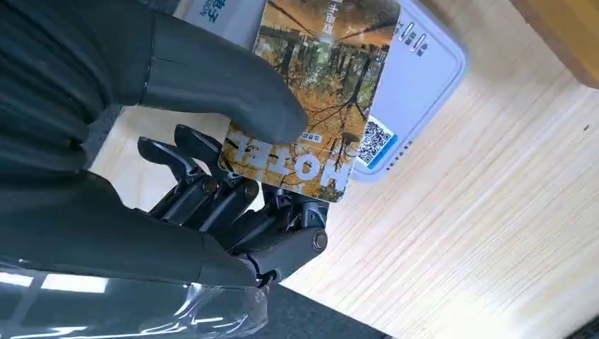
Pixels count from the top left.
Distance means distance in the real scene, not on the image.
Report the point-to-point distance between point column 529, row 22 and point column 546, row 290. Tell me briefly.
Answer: I get 22.5 cm.
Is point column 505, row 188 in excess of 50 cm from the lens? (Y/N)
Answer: N
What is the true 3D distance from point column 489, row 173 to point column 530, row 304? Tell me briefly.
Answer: Close to 15.4 cm.
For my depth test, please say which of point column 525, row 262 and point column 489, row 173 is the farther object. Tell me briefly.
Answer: It's point column 525, row 262.
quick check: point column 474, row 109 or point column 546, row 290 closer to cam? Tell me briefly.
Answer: Point column 474, row 109 sits closer.
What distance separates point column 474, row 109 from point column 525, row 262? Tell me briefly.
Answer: Best guess: 14.7 cm.
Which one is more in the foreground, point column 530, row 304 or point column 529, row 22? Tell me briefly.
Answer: Should be point column 529, row 22.
